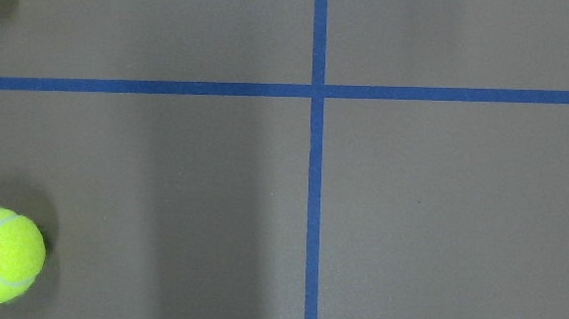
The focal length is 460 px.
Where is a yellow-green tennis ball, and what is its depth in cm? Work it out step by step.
Pixel: (16, 244)
Edge pixels: (17, 214), (17, 295)
Apparent span = 295 - 214 = 81 px
Actual span ≈ 5.7 cm
Distance from the camera = focal length * actual span / apparent span = 460 * 5.7 / 81 = 32.4 cm
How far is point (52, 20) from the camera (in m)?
0.360
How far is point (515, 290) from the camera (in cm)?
35.8
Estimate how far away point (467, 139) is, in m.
0.355
